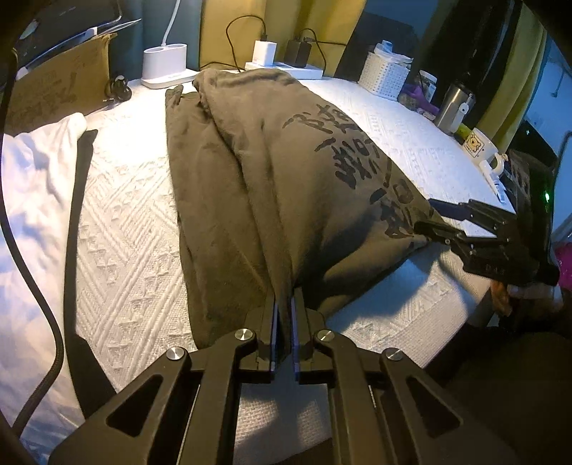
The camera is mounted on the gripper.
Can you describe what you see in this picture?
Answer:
Two dark grippers are holding a greyish-brown garment with black lettering over a white textured cover, with a white basket, a mug and other small items behind it.
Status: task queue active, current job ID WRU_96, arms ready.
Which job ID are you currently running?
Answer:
The current job ID is WRU_96.
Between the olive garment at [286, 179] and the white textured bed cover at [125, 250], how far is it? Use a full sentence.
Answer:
Measured in 3D, the distance from the white textured bed cover at [125, 250] to the olive garment at [286, 179] is 12.9 cm.
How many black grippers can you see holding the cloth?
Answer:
Two grippers.
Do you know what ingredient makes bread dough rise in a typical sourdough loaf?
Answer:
A starter of wild yeast and bacteria.
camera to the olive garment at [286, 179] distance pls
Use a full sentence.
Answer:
The image puts the olive garment at [286, 179] at a depth of 15.3 cm.
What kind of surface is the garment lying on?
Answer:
A white, textured fabric cover.
